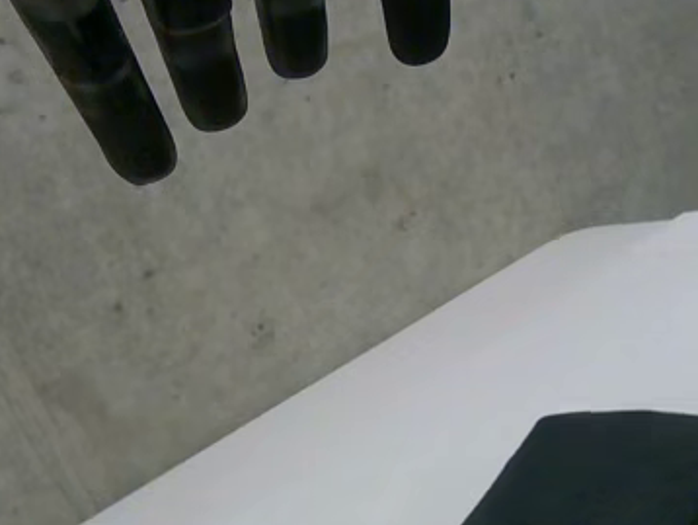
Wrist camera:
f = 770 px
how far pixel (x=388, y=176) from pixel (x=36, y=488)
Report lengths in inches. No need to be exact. Around 18 inches
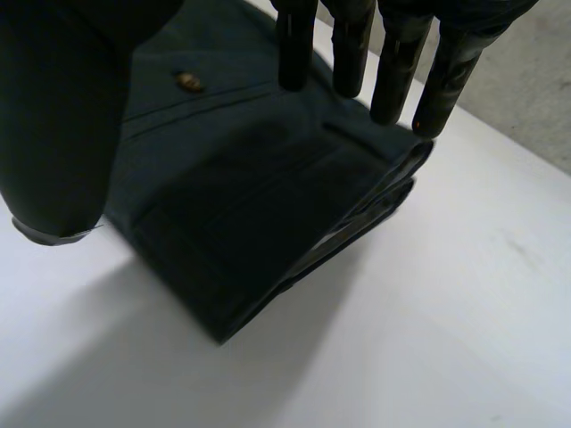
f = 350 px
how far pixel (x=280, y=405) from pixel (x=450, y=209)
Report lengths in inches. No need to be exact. Around 10 inches
